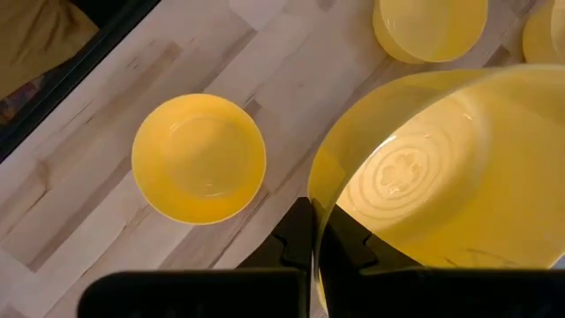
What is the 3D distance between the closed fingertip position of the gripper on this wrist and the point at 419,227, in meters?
0.08

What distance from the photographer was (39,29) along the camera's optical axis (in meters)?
0.43

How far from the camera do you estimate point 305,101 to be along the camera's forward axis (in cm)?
32.1

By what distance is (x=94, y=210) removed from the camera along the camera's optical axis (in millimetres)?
291

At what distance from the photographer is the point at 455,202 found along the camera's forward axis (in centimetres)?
14.9

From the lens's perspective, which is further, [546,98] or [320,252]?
[546,98]

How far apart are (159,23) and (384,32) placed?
0.24 meters

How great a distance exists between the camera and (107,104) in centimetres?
29.2

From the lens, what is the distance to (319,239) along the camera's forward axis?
8.5 centimetres

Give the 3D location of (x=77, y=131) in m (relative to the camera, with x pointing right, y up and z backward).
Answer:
(-0.214, 0.029, -0.288)

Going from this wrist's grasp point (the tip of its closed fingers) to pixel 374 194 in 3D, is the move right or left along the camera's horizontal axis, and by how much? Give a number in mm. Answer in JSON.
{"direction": "right", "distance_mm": 33}

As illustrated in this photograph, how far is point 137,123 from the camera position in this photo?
296 mm

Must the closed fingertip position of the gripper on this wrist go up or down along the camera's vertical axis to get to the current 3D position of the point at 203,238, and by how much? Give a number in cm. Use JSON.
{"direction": "down", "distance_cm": 6.7}

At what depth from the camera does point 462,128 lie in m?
0.14

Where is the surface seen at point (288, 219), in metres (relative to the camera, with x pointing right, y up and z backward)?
(0.000, -0.018, -0.084)

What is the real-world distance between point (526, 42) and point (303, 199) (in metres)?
0.40

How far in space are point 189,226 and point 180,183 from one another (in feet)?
0.16

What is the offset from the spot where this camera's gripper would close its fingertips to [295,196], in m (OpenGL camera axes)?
(-0.001, -0.022, -0.211)

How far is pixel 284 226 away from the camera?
7.9 cm

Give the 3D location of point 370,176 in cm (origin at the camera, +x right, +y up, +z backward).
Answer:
(3.9, -0.8, -13.5)

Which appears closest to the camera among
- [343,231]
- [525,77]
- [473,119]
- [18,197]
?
[343,231]

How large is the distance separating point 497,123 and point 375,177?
0.06 m

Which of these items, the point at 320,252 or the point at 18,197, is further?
the point at 18,197

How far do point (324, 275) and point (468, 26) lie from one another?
13.42 inches

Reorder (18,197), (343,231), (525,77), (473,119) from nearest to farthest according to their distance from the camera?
(343,231) → (525,77) → (473,119) → (18,197)

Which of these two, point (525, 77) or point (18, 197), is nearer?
point (525, 77)

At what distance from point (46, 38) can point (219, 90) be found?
34.7cm
